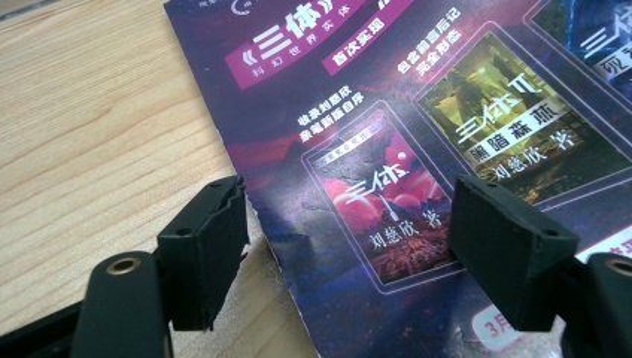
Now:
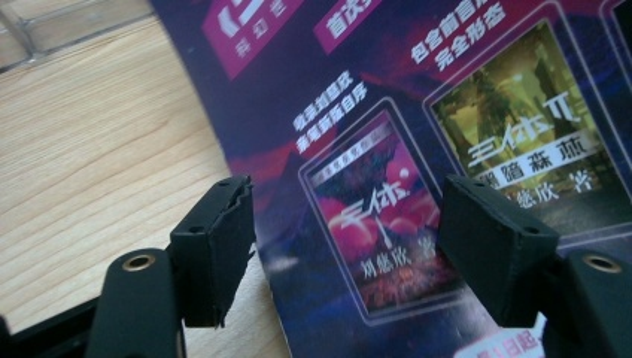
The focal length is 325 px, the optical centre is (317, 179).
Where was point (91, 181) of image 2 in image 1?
[18, 178]
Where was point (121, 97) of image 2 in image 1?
[57, 82]
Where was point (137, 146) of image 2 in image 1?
[74, 137]
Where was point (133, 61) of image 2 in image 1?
[72, 41]
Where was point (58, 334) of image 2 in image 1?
on the gripper
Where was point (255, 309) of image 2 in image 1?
hidden
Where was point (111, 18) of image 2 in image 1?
out of view
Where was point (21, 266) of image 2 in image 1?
out of view
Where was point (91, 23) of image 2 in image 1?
out of view
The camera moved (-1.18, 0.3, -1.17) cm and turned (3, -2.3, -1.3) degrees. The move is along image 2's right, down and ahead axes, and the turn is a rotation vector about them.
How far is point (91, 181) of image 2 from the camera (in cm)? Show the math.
Match in image 1: (18, 178)
Lens distortion: small
Without the rotation = (18, 178) rotated by (-3, 2.3, 1.3) degrees = (41, 188)
Shift in x = 41 - 91 = -50 px
Pixels from centre = 41 - 317 = -276 px
Depth = (focal length * move right - pixels from centre * move ahead) / shift = (325 * (-1.18) - (-276) * (-1.17)) / (-50) = (-383.5 - 322.92) / (-50) = -706.42 / (-50) = 14.1 cm
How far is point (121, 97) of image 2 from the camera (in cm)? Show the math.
Match in image 1: (57, 82)
Lens distortion: small
Without the rotation = (57, 82) rotated by (-3, 2.3, 1.3) degrees = (83, 97)
Shift in x = 83 - 121 = -38 px
Pixels from centre = 83 - 317 = -234 px
Depth = (focal length * move right - pixels from centre * move ahead) / shift = (325 * (-1.18) - (-234) * (-1.17)) / (-38) = (-383.5 - 273.78) / (-38) = -657.28 / (-38) = 17.3 cm
